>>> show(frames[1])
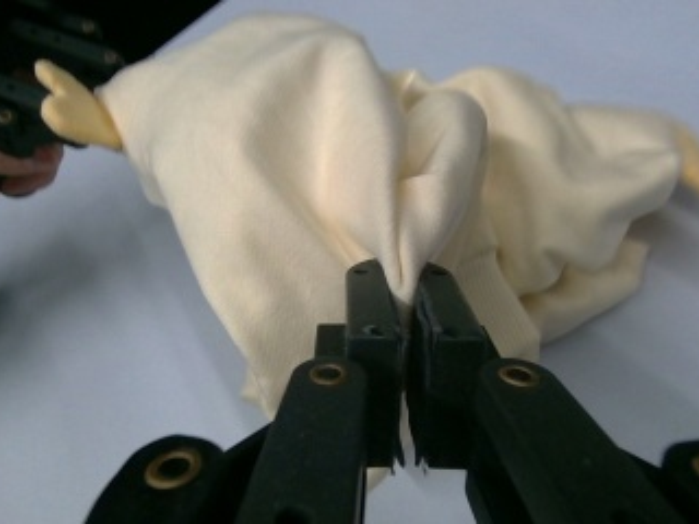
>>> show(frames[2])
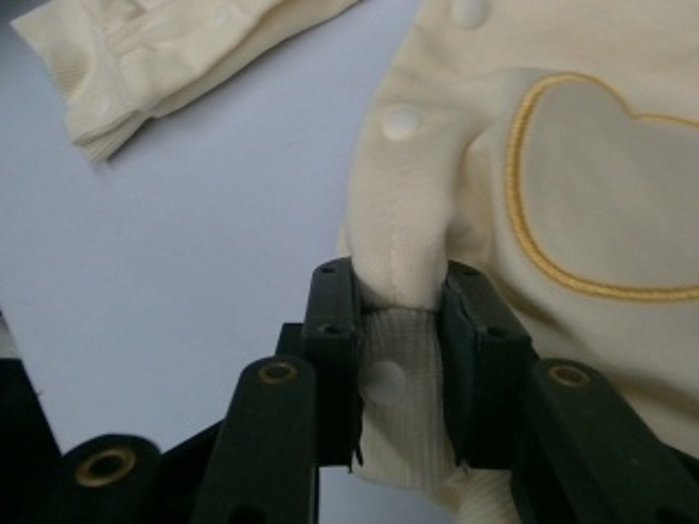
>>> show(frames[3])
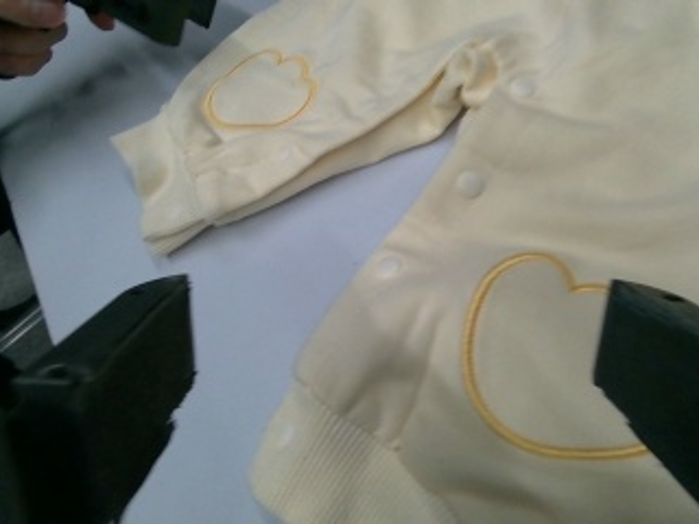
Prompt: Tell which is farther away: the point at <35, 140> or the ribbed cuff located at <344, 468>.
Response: the point at <35, 140>

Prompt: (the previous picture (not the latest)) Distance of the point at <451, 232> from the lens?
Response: 96 mm

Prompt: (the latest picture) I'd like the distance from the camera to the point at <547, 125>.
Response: 170 mm

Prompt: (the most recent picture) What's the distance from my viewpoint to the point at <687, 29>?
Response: 167 mm

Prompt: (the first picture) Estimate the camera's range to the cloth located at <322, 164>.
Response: 126 mm

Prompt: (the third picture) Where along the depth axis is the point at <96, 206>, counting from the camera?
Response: 266 mm

